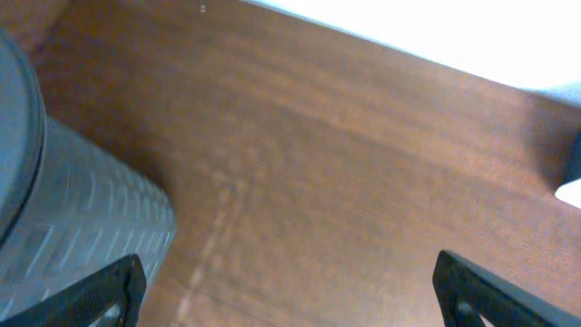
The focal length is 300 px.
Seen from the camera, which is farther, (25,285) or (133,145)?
(133,145)

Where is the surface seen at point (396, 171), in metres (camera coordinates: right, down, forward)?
(0.138, 0.009, 0.391)

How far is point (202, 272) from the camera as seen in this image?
0.366 m

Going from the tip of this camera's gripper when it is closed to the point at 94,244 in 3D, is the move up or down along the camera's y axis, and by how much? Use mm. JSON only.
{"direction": "down", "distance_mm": 21}

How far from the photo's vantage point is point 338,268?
1.187 ft

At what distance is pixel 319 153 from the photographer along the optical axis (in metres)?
0.401

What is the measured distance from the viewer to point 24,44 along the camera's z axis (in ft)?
1.479

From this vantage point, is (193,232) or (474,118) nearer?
(193,232)

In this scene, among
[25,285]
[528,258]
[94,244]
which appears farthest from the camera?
[528,258]

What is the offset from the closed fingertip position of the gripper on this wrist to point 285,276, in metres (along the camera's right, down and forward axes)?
(-0.007, 0.104, 0.266)

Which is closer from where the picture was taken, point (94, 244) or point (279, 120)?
point (94, 244)

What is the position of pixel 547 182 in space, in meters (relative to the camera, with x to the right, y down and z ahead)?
(0.332, 0.023, 0.379)

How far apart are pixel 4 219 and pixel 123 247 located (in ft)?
0.413

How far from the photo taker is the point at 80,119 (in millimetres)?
429

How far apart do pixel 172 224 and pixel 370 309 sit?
258 mm

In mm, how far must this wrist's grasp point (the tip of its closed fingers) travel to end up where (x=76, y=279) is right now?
175

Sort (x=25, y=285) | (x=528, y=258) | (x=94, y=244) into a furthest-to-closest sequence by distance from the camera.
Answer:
1. (x=528, y=258)
2. (x=94, y=244)
3. (x=25, y=285)

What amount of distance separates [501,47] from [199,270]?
18.73 inches

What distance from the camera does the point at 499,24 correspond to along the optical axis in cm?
34.6

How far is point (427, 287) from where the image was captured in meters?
0.352

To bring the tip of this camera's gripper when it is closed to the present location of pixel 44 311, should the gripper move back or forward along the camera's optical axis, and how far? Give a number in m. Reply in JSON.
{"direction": "back", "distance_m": 0.031}

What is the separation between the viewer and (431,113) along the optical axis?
0.410 metres

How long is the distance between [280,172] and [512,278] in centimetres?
31.2

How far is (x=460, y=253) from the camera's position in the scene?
36.1 centimetres

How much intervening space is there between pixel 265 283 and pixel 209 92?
10.91 inches

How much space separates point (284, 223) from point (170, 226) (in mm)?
137

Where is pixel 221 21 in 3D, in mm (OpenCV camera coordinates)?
(-113, -227, 465)
